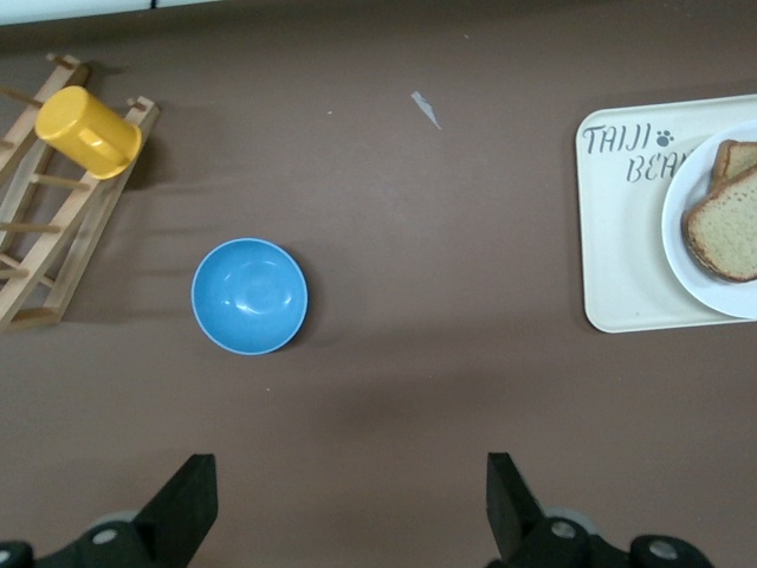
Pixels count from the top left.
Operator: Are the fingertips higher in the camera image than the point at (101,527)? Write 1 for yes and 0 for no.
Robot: 1.
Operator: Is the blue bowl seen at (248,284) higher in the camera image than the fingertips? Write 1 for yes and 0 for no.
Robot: 1.
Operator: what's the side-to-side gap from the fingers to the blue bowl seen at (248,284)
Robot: The side offset from the fingertips to the blue bowl seen at (248,284) works out to 154 mm to the left.
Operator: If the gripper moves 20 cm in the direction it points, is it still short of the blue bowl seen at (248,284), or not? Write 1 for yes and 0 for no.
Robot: 1
